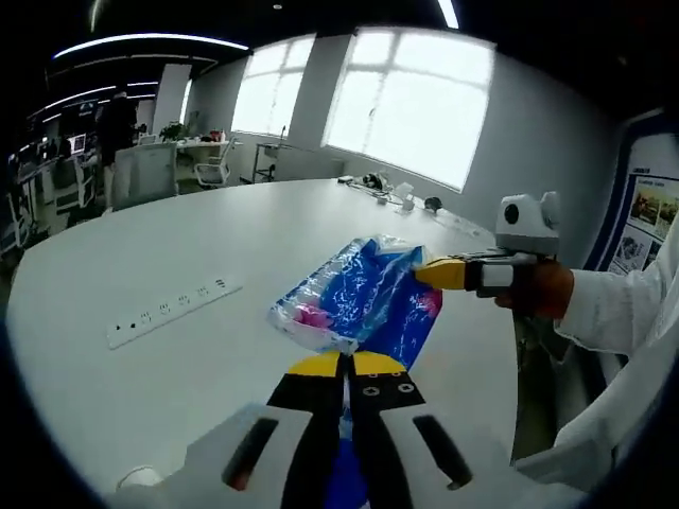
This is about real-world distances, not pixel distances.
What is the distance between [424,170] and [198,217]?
2085mm

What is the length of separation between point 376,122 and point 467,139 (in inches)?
39.83

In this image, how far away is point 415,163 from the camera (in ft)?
6.909

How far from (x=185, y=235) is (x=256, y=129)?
11.620 ft

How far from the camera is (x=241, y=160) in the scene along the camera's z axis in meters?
3.287

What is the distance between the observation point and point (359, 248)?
0.683 feet

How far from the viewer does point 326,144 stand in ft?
8.433

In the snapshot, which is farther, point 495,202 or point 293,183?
point 495,202

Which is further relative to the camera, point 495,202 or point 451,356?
point 495,202

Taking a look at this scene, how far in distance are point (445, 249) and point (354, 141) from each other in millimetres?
2037

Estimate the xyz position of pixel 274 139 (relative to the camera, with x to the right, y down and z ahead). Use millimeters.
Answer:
(-1095, -1711, 2964)

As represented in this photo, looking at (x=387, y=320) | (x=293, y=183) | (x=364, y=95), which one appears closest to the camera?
(x=387, y=320)

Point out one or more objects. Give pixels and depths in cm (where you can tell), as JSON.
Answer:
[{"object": "white table", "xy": [159, 255], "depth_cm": 38.2}, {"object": "white power strip", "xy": [170, 311], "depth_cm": 27.9}, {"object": "blue plastic package", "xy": [361, 297], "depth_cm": 16.0}, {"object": "paper cup", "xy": [138, 477]}]

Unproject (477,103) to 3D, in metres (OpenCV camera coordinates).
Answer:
(1.274, -1.443, 1.527)

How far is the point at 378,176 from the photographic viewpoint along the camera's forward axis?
1.565m

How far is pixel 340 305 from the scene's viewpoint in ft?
0.493

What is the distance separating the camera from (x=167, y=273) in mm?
347

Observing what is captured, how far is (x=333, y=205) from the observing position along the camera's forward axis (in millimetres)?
963
